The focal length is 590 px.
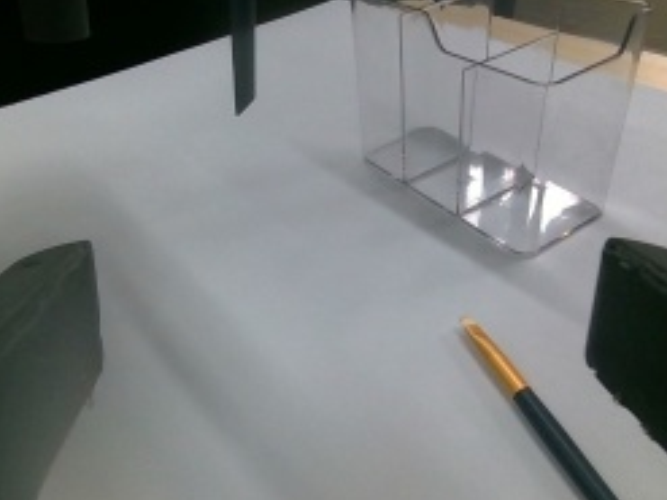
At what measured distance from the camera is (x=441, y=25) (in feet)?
0.958

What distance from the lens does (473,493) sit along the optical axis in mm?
191

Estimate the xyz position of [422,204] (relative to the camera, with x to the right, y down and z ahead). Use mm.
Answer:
(47, -25, 316)

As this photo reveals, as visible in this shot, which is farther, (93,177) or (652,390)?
(93,177)

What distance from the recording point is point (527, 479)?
194mm

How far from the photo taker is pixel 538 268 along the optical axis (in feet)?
0.883

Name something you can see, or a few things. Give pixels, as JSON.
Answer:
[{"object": "clear box", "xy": [490, 95]}]

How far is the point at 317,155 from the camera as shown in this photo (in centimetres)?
36.5

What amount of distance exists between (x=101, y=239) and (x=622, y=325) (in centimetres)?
28.4

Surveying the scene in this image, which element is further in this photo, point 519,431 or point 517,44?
point 517,44

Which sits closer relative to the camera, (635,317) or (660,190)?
(635,317)

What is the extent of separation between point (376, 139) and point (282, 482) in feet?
0.650

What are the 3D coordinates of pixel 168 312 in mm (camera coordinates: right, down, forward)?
(-76, 29, 267)

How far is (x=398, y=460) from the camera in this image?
0.202 metres

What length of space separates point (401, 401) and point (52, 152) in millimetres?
317

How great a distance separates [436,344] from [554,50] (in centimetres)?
14.7

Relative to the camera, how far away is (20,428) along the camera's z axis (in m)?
0.067

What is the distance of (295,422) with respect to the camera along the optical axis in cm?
21.6
